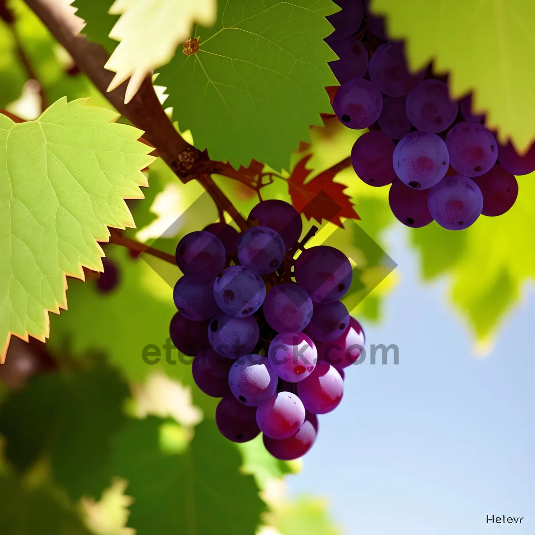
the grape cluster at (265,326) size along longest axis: 0.08 m.
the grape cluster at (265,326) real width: 0.05 m.
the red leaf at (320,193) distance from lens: 0.30 m.
